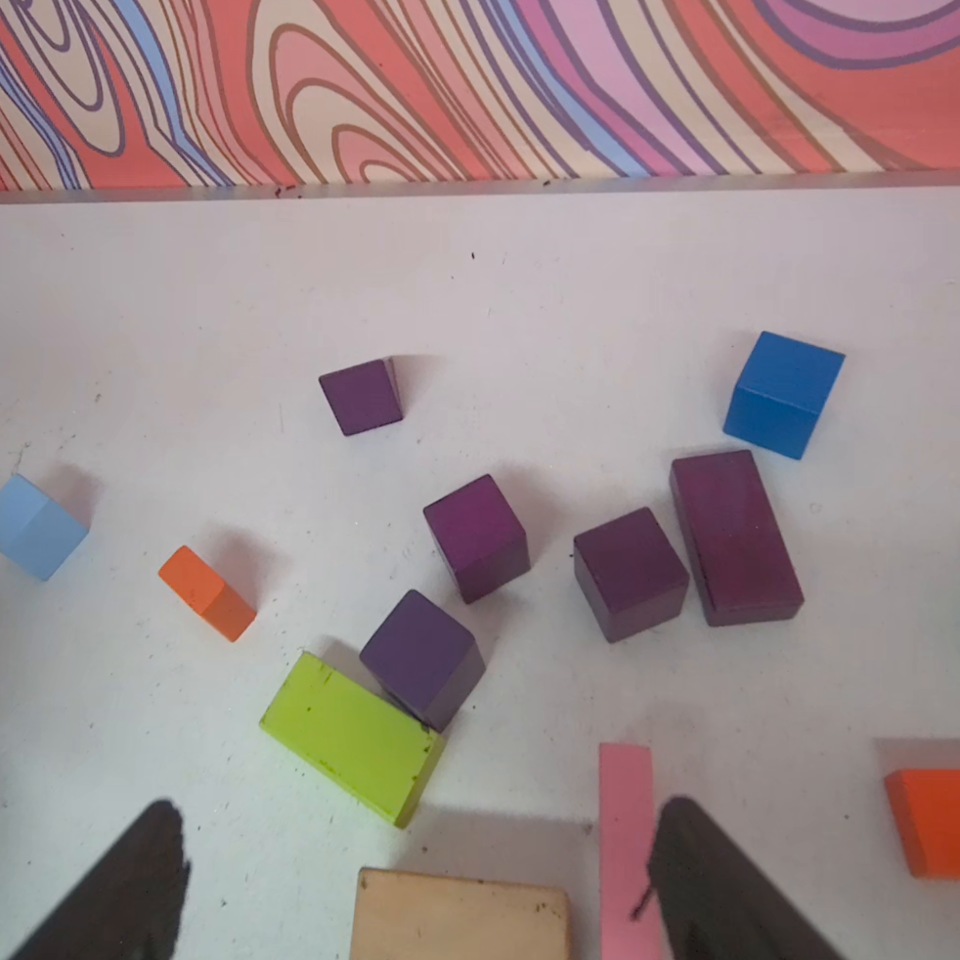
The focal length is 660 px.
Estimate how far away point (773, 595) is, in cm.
22.4
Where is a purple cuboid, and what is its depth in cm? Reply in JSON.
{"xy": [733, 540], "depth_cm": 23.7}
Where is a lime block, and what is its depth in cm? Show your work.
Position in the image: (352, 735)
Edges: (282, 684), (424, 786)
Apparent size = √((424 − 282)² + (786 − 684)²) = 175 px
Actual size ≈ 6.3 cm
Depth = focal length × actual size / apparent size = 660 × 6.3 / 175 = 23.8 cm
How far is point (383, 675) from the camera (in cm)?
22.5
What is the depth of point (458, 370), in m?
0.331
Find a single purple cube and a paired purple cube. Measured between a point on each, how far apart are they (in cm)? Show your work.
Single purple cube: pixel (474, 540), depth ≈ 24.6 cm
Paired purple cube: pixel (631, 574), depth ≈ 22.5 cm
Offset in the image plane ≈ 5.3 cm
Depth offset = 24.6 − 22.5 = 2.1 cm
Straight-line distance = √(offset in the image plane² + depth offset²) = √(5.3² + 2.1²) = 5.7 cm
